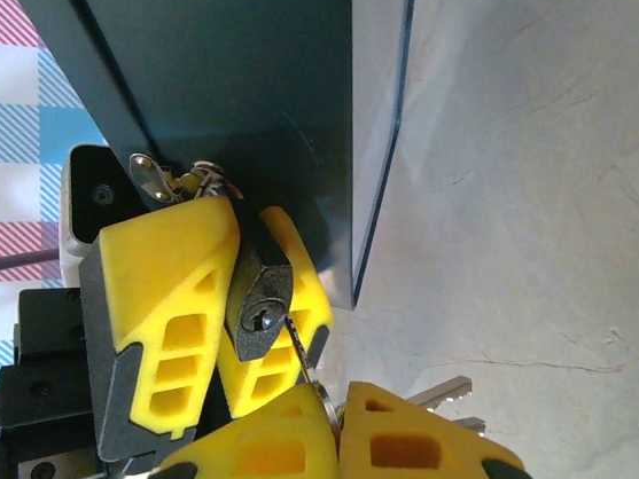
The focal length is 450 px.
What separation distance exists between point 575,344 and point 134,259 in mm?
133

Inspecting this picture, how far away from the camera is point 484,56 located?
0.604 ft

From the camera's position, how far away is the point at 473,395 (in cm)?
19.6

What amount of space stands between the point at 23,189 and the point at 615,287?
0.761m

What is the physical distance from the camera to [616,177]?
0.127 m

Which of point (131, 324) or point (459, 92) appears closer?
point (131, 324)

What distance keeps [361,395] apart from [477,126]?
144mm

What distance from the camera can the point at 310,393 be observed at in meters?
0.085

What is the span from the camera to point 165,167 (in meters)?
0.131

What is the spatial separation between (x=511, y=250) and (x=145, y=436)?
13.9 cm

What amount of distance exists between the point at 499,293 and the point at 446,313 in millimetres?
42

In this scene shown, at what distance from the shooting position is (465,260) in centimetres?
20.0

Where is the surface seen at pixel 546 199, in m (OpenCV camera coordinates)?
(0.078, -0.014, 0.153)

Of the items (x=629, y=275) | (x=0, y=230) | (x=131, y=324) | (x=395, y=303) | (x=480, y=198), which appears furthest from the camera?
(x=0, y=230)

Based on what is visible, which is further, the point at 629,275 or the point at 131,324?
the point at 629,275

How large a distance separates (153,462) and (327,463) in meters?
0.084

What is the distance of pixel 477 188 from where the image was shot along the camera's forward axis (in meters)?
0.191

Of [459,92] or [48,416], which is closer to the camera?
[48,416]

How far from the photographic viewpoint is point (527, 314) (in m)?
0.163

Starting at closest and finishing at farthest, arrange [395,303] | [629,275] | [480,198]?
1. [629,275]
2. [480,198]
3. [395,303]

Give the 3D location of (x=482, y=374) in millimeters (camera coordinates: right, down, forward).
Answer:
(69, 57, 189)

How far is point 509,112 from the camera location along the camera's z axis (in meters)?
0.170

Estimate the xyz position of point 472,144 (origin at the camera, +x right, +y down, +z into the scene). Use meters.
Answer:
(0.066, -0.041, 0.194)
